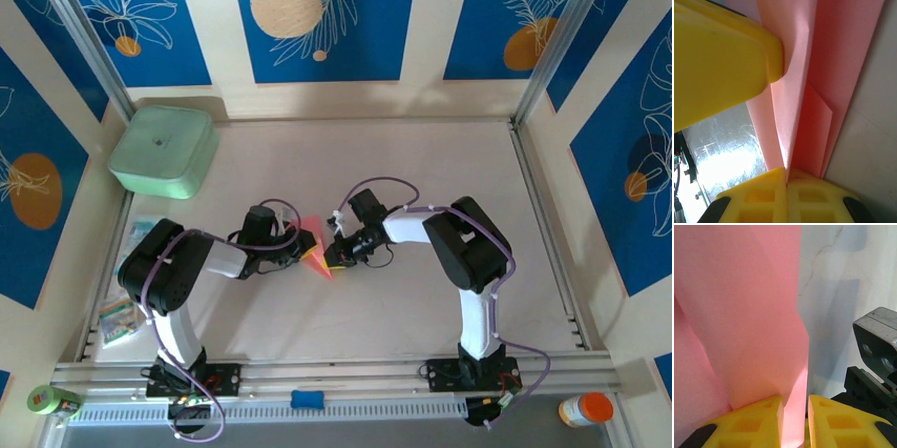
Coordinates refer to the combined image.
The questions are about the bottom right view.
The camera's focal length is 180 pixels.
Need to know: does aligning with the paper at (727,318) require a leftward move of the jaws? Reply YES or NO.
YES
